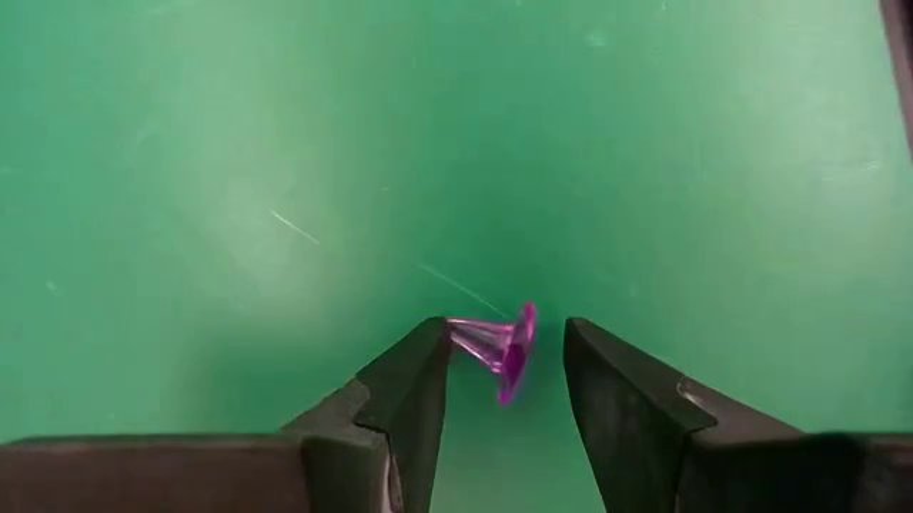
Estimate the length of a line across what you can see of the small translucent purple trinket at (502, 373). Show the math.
Actual size ≈ 2.0 cm
Endpoints: (492, 323), (509, 402)
Size in pixels = sqrt((509 - 492)^2 + (402 - 323)^2) = 81 px
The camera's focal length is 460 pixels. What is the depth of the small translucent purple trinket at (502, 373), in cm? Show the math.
Depth = focal length * actual size / size in pixels = 460 * 2.0 / 81 = 11.4 cm
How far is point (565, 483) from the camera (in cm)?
11.6
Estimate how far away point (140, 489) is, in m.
0.04
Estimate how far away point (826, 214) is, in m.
0.13
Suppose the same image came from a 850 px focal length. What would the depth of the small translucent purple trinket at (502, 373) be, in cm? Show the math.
Depth = focal length * actual size / size in pixels = 850 * 2.0 / 81 = 21.0 cm
